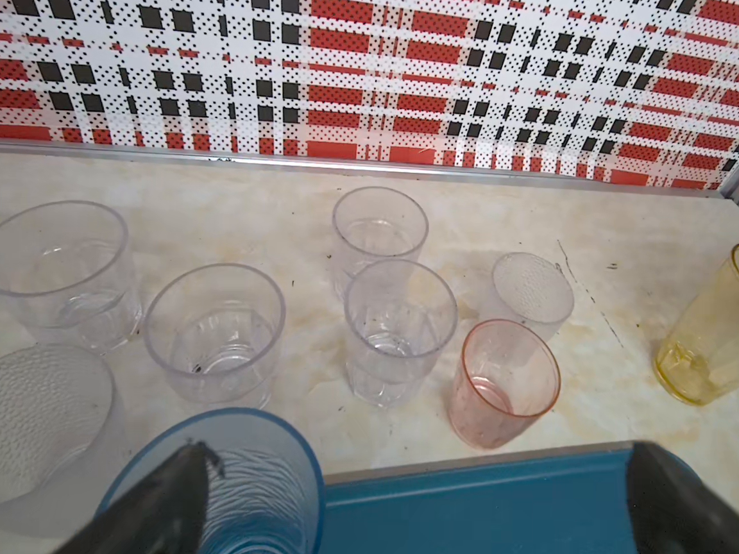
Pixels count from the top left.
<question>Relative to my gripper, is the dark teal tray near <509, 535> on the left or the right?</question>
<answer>The lateral correction needed for the dark teal tray near <509, 535> is to the right.</answer>
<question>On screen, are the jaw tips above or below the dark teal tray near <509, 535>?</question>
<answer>In the picture, the jaw tips are above the dark teal tray near <509, 535>.</answer>
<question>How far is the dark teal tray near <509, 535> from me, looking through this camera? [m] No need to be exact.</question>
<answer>The z-distance from the camera to the dark teal tray near <509, 535> is 0.30 m.</answer>
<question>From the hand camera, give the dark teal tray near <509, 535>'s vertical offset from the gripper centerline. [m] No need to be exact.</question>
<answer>To line the gripper up with the dark teal tray near <509, 535> in its own frame, it must move 0.23 m down.</answer>
